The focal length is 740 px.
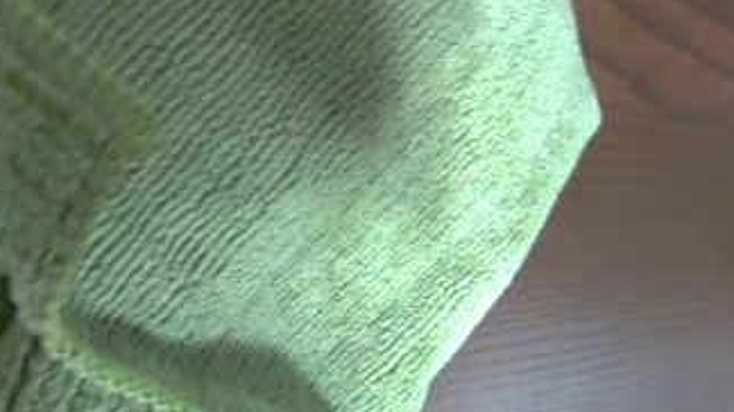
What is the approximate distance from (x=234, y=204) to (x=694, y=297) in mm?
261

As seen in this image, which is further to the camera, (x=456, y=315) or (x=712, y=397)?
(x=712, y=397)

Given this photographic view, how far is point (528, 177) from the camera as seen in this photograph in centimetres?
16.4

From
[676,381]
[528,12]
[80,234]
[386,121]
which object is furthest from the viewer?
[676,381]

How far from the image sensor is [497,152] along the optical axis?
0.512 ft

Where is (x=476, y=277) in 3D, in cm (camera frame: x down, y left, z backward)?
(1.5, -2.3, -16.1)

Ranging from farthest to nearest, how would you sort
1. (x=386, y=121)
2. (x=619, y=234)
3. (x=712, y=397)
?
1. (x=712, y=397)
2. (x=619, y=234)
3. (x=386, y=121)

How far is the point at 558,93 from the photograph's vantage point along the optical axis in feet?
0.559

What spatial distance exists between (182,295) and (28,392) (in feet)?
0.090

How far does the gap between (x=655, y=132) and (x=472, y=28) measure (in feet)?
0.496

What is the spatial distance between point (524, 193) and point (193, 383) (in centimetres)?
8.4

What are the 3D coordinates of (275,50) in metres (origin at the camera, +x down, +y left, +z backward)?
(-0.025, 0.015, -0.120)

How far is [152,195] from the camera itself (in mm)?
108

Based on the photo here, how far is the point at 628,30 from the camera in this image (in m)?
0.247

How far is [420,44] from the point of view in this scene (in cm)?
13.6

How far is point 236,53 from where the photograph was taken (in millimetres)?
116

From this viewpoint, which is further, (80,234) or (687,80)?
(687,80)

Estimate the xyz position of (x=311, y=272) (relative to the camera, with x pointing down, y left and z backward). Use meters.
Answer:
(0.012, 0.010, -0.135)

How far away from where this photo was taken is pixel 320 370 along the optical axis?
14.2cm

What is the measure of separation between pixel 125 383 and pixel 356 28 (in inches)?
2.73

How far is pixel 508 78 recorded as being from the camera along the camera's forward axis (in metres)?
0.154

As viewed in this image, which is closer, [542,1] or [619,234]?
[542,1]

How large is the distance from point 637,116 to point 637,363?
104 mm
